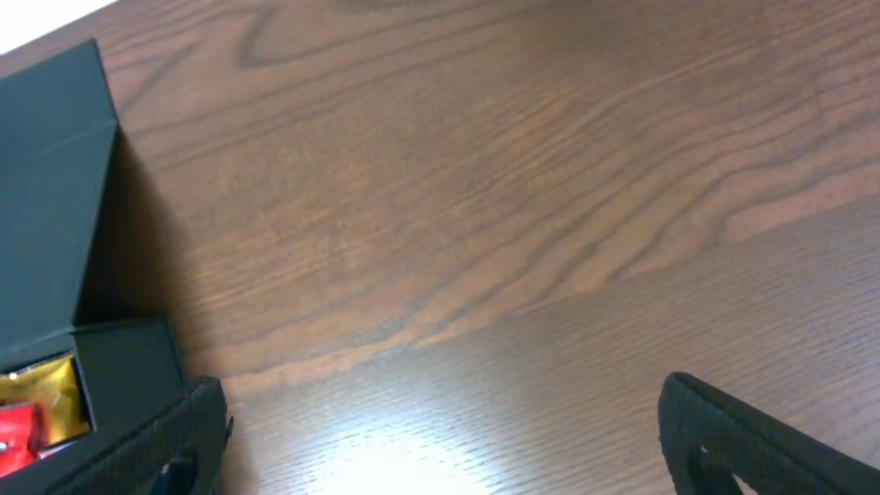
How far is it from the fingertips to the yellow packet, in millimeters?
approx. 383 mm

